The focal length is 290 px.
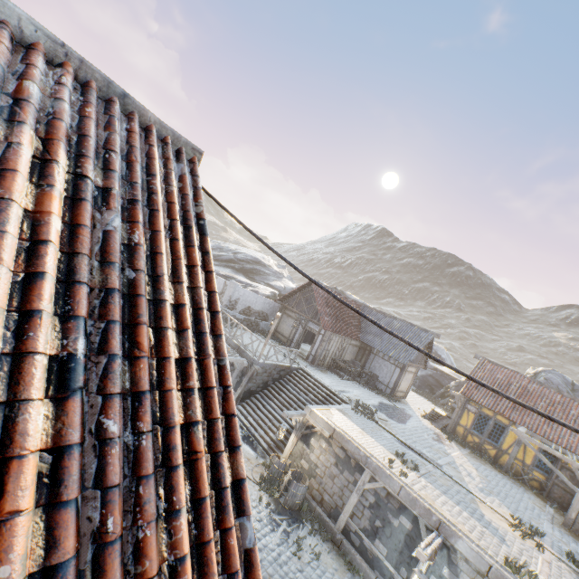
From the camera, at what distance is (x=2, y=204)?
1566mm

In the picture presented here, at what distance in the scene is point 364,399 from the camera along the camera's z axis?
19.1 m

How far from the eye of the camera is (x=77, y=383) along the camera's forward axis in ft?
4.92

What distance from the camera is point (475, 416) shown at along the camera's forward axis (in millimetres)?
19000

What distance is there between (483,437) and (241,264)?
98.9ft

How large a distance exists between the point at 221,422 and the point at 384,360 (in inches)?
928

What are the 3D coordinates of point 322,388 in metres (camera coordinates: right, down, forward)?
(2.06, 6.18, 18.06)

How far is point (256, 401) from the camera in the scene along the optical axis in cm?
1756

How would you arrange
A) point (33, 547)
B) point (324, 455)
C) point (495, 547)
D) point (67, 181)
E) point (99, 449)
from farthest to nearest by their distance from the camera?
point (324, 455)
point (495, 547)
point (67, 181)
point (99, 449)
point (33, 547)

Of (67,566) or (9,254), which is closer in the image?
(67,566)

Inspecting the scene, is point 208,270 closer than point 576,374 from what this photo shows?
Yes

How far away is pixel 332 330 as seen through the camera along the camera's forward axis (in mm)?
21781

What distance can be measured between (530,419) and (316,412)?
45.5 feet

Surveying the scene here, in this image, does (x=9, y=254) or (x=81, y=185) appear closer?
(x=9, y=254)

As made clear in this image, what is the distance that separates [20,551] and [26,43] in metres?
3.18

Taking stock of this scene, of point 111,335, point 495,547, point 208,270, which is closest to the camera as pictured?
point 111,335

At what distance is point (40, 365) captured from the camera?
1.41m

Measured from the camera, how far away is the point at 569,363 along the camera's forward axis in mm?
72250

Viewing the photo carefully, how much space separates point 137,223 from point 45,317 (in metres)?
1.02

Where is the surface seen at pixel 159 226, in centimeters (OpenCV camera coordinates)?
(-110, -53, 246)

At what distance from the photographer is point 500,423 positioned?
18094 mm

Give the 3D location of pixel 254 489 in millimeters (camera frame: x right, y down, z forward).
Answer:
(-1427, 8209, 11859)

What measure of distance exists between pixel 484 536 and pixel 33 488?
13.5 metres
